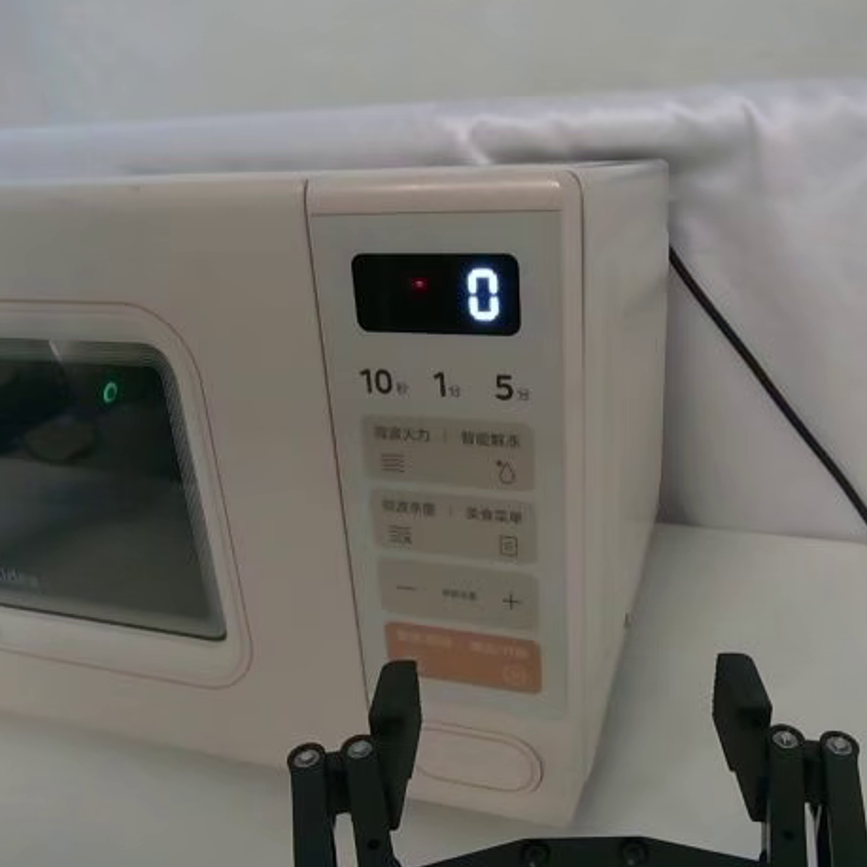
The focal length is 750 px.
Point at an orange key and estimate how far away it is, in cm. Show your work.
Location: (473, 662)
Endpoints: (388, 645), (542, 669)
Size in pixels = sqrt((542 - 388)**2 + (669 - 645)**2) = 156 px
Real size ~ 5.8 cm
Depth = focal length * real size / size in pixels = 750 * 5.8 / 156 = 27.9 cm
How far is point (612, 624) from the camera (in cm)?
33.9
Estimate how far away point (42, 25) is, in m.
0.72
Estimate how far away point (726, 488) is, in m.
0.54
